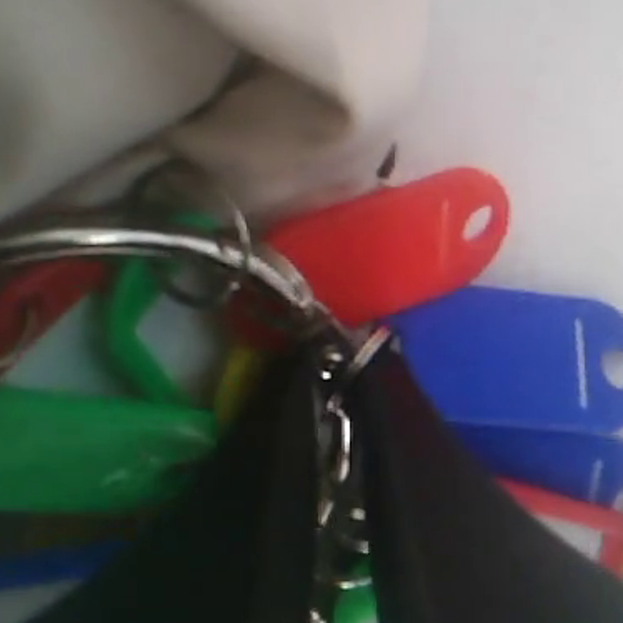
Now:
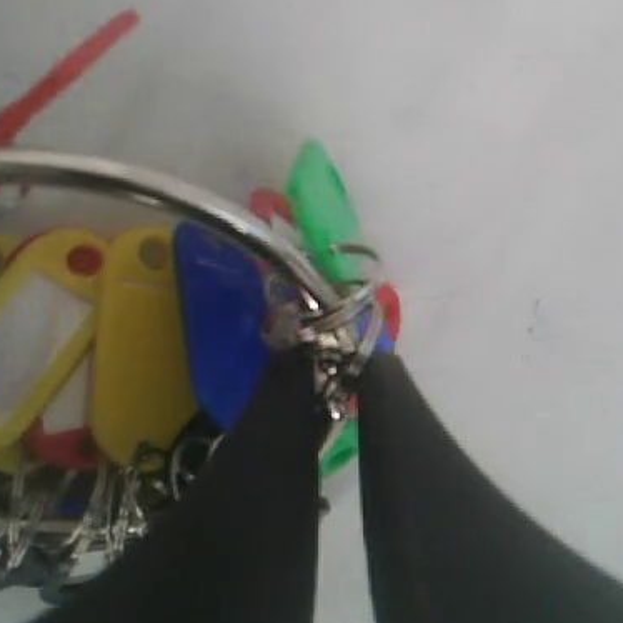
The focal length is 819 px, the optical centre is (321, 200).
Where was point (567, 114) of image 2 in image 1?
out of view
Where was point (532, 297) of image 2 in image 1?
out of view
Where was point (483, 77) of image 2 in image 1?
out of view
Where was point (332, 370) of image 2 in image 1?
on the gripper
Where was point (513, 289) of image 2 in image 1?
out of view
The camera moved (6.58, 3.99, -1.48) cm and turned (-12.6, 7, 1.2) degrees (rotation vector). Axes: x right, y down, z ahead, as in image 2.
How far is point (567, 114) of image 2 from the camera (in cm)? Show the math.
In image 1: out of view, so can't triangulate
Depth by eye: about 18.4 cm
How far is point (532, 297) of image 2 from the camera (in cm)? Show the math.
In image 1: out of view, so can't triangulate
Depth by eye: about 19.2 cm
